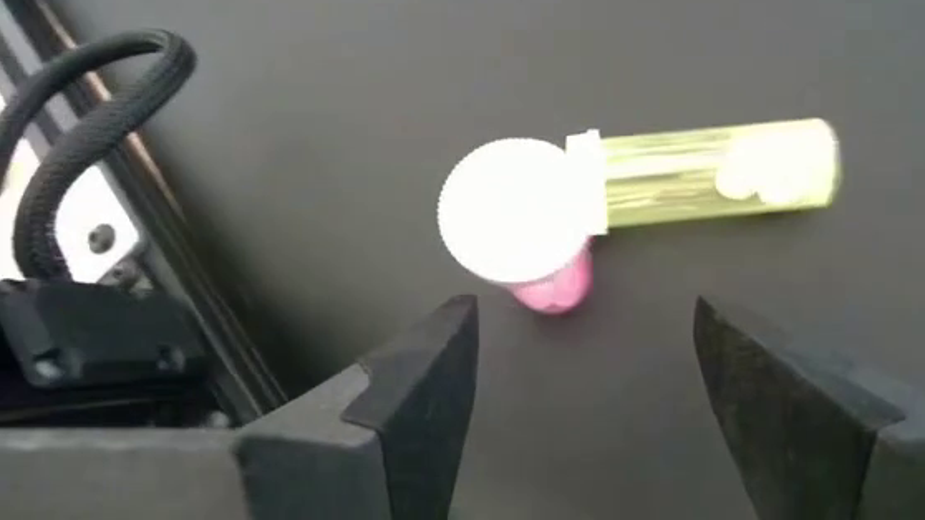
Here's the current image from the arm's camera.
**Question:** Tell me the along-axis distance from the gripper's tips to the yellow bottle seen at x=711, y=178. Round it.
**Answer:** Approximately 0.03 m.

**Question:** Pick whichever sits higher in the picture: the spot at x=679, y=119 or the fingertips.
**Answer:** The spot at x=679, y=119.

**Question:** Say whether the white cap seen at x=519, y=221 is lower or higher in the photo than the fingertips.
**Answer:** Higher.

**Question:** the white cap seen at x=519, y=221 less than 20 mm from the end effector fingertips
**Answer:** Nope.

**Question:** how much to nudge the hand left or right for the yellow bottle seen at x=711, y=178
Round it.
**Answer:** 0.04 m to the right.

